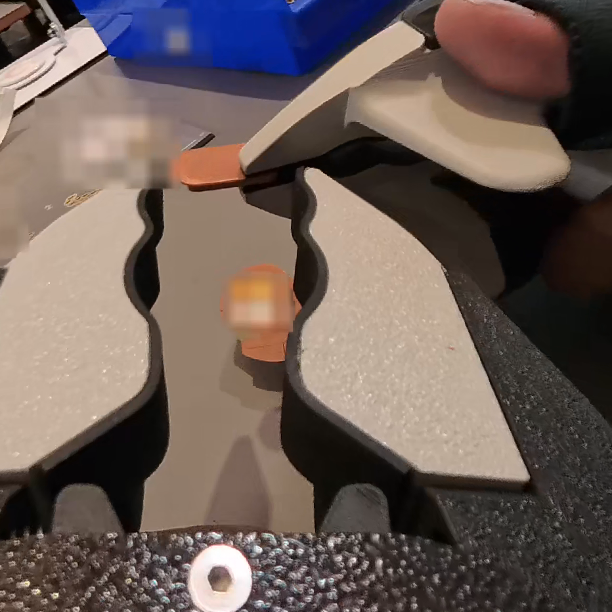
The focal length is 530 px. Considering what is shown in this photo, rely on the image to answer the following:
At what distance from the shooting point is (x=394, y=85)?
12.8cm

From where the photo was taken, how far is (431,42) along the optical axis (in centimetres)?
12.8

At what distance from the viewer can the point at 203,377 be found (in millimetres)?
216

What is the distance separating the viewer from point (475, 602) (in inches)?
2.20

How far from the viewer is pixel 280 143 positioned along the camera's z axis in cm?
12.9

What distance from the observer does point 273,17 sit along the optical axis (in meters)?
0.319

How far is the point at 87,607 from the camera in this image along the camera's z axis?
5.0 centimetres

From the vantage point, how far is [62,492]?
6.4 cm

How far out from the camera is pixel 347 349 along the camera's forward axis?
82mm
